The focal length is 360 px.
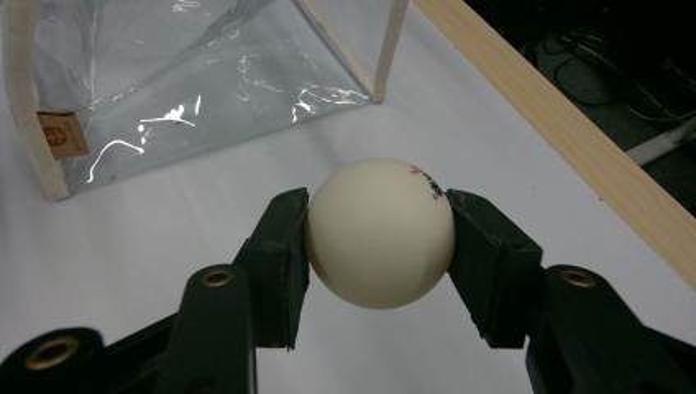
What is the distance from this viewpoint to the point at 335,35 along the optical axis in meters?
0.35

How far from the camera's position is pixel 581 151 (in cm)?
34.4

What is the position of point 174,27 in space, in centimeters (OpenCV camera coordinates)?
(-15.7, -15.4, 32.2)

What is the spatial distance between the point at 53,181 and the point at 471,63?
1.265ft

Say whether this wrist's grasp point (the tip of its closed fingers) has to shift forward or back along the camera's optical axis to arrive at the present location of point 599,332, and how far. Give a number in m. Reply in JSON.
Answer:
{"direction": "back", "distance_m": 0.059}

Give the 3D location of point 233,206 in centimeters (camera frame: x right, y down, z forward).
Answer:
(-7.7, 0.7, 24.3)

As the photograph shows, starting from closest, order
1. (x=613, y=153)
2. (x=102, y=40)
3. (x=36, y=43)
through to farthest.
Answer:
(x=36, y=43), (x=102, y=40), (x=613, y=153)

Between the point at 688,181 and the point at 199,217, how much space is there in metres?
1.59

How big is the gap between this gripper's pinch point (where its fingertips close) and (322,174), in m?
0.16

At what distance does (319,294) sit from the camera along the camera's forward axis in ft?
0.72

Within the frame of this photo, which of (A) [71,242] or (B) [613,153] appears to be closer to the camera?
(A) [71,242]

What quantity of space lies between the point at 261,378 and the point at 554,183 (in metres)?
0.26

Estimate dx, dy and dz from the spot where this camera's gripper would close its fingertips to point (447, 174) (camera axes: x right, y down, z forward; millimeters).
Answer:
(70, -24, 170)

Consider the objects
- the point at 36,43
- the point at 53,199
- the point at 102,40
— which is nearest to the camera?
the point at 36,43

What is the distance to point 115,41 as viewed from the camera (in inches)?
11.87

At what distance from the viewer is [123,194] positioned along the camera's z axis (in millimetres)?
235

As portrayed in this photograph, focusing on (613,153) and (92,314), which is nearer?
(92,314)

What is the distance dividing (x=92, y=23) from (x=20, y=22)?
0.18 meters

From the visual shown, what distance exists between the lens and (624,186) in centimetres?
32.8

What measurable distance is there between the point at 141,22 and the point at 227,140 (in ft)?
0.52

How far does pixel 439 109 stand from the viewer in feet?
1.04

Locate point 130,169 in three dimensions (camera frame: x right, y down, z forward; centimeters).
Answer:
(-14.9, -1.8, 24.4)

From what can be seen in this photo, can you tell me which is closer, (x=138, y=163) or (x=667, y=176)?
(x=138, y=163)

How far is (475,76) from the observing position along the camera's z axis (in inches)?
13.70

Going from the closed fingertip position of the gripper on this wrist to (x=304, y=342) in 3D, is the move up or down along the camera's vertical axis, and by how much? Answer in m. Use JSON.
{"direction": "down", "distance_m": 0.078}

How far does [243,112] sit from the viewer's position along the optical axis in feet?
0.93

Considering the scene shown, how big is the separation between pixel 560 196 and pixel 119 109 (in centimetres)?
35.2
